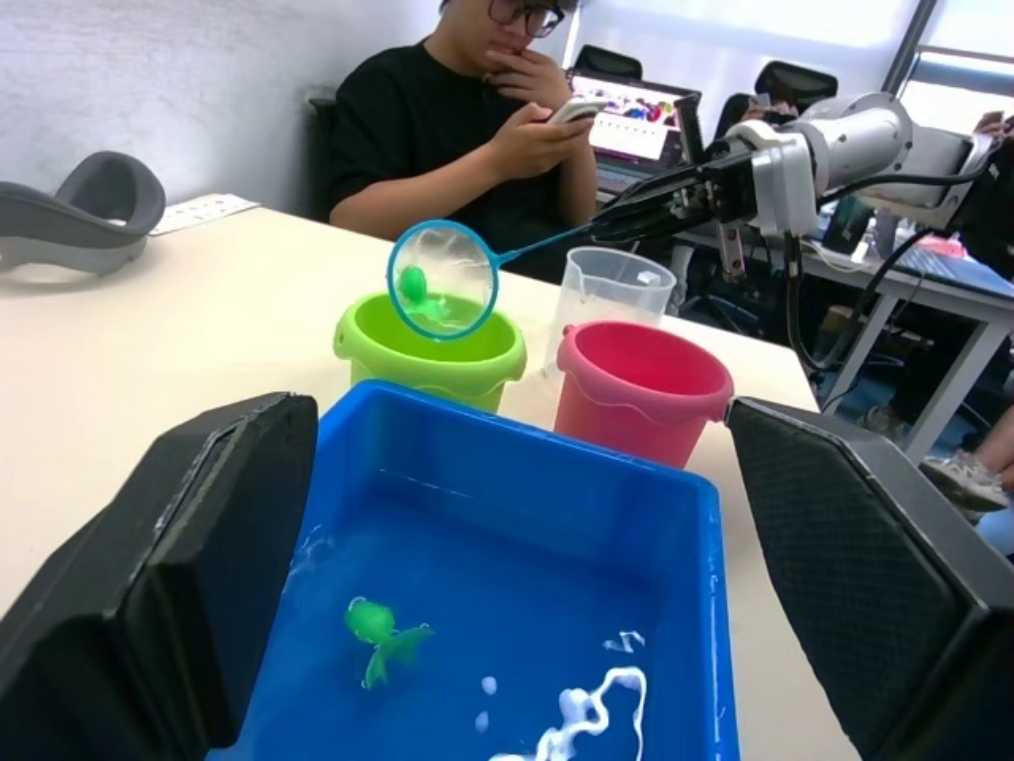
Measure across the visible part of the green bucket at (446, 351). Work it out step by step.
True span ~ 11.5 cm
Endpoints: (335, 330), (524, 367)
Span in the image = sqrt((524 - 335)**2 + (367 - 330)**2) = 193 px
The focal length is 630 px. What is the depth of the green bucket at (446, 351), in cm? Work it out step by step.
Distance from the camera = focal length * true span / span in the image = 630 * 11.5 / 193 = 37.5 cm
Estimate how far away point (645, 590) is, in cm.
32.5
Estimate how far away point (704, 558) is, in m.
0.270
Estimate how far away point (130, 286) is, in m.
0.598
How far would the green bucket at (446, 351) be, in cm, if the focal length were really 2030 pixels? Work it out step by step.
Distance from the camera = focal length * true span / span in the image = 2030 * 11.5 / 193 = 121.0 cm
